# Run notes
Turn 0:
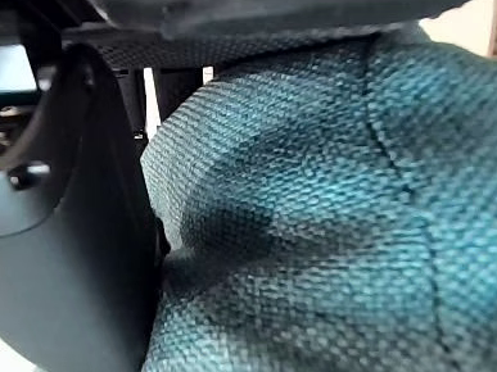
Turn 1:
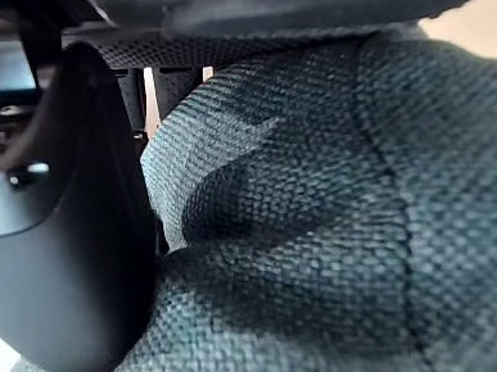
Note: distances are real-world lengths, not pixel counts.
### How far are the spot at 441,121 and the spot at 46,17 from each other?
6.3 cm

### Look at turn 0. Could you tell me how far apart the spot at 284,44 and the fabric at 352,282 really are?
4.3 cm

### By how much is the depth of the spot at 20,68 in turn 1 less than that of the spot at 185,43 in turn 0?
2.1 cm

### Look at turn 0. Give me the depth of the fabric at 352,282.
6.2 cm

